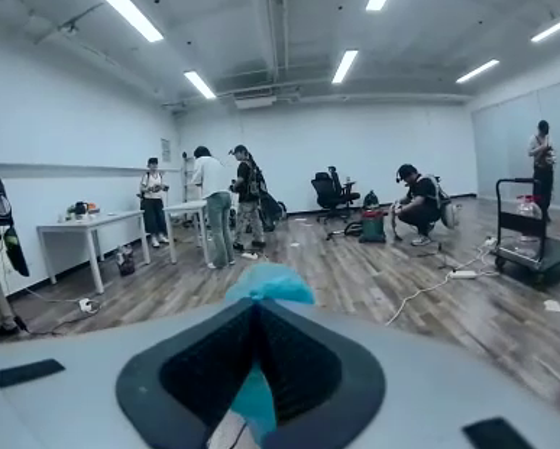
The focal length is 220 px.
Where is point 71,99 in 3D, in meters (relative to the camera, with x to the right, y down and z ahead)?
(-2.903, -1.665, 1.914)

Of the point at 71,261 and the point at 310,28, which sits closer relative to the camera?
the point at 71,261

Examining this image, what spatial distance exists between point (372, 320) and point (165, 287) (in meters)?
1.928

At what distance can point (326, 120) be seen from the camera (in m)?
5.101

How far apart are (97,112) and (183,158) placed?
291.0cm

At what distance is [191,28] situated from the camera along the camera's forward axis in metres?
2.318

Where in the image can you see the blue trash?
[269,287]

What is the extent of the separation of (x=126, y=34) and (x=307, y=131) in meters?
4.353

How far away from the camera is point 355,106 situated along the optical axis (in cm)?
501.2

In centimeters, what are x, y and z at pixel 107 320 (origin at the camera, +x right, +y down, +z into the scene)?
(-137.7, 84.9, 143.6)

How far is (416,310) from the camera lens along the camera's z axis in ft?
4.825

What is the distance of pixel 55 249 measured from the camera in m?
1.940

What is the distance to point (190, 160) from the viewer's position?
5321 millimetres

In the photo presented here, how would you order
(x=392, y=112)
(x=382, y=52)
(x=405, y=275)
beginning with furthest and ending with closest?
(x=392, y=112) > (x=382, y=52) > (x=405, y=275)

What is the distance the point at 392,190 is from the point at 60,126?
6906 millimetres

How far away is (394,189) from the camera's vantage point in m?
5.431

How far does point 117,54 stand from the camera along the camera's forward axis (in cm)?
228.5

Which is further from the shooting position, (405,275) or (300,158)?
(300,158)
